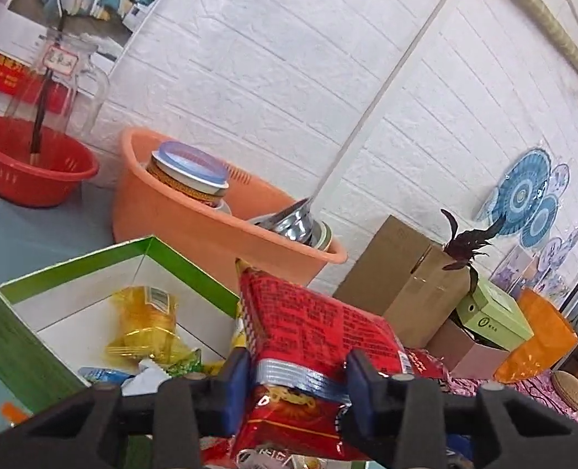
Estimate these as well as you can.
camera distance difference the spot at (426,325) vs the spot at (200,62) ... 0.358m
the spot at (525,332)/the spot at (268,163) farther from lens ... the spot at (525,332)
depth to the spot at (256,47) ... 0.611m
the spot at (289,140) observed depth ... 0.724m
